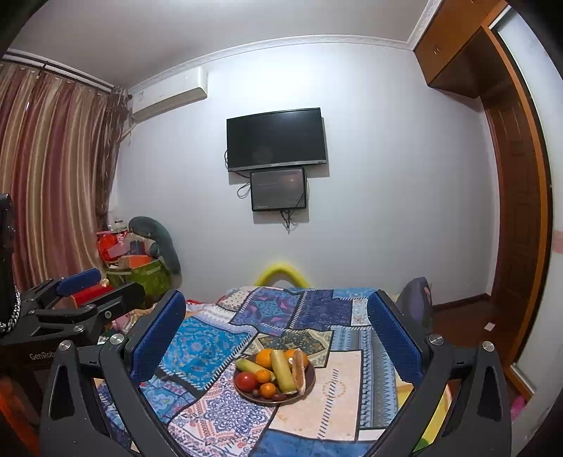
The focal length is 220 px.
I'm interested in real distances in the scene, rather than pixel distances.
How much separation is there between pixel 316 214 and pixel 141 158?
172.8 cm

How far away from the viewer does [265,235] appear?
1.630 meters

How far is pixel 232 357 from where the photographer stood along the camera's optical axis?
0.517 metres

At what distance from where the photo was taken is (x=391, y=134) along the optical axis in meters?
1.370

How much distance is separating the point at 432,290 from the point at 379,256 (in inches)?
25.42

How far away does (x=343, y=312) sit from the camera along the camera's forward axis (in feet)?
2.344

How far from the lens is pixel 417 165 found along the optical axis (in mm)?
1362

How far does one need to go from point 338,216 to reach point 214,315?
1.127 m

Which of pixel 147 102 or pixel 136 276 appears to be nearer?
pixel 136 276

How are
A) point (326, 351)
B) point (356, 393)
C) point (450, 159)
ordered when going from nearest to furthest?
point (356, 393) < point (326, 351) < point (450, 159)

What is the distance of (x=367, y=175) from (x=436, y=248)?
0.834 meters

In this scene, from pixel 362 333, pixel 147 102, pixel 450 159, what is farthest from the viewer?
pixel 147 102

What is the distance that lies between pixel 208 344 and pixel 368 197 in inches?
54.91

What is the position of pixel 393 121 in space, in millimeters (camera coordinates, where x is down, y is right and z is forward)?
(-871, 925, 1352)

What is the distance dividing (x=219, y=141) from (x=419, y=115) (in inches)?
65.77

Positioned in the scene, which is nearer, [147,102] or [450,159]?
[450,159]

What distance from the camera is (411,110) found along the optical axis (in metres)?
1.306

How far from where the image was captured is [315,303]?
2.643 ft

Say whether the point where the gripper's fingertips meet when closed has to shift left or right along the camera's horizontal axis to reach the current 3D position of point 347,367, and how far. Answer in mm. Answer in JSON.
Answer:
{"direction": "right", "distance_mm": 181}

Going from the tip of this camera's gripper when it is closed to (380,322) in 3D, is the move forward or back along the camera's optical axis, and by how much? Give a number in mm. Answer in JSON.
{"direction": "back", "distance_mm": 32}

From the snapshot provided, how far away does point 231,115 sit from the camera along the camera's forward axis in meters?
1.563

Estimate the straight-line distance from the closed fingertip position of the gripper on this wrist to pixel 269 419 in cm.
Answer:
37.4

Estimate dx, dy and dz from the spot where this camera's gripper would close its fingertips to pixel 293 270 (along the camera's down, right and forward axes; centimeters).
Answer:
(24.2, 13.6, 148.3)

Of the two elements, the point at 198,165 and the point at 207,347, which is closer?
the point at 207,347

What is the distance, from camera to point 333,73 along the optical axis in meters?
1.378

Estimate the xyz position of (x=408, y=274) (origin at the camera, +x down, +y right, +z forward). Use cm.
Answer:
(33.1, 105.7, 147.1)

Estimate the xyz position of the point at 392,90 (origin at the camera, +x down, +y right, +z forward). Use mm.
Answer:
(-1170, 969, 1311)
